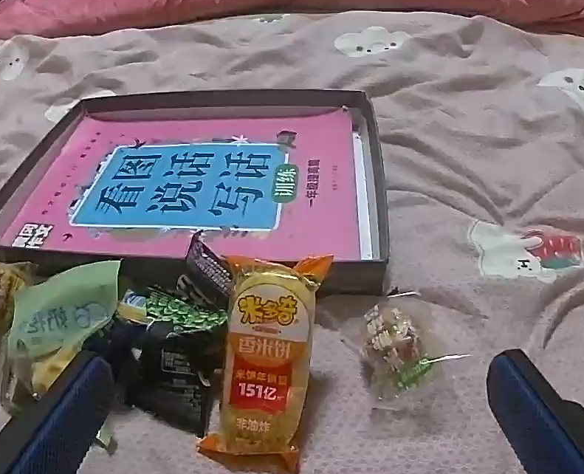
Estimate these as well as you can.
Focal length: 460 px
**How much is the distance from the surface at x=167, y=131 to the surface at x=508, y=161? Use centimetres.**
Straight line: 32.3 centimetres.

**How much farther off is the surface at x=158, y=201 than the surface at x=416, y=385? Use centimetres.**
The surface at x=158, y=201 is 12.9 centimetres farther back.

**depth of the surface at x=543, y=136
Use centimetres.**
About 37.1 centimetres from the camera.

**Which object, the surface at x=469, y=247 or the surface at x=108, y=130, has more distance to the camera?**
The surface at x=108, y=130, I'd say.

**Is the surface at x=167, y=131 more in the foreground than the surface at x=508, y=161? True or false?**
false

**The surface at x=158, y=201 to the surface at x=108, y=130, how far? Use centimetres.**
About 14.5 centimetres, straight-line.

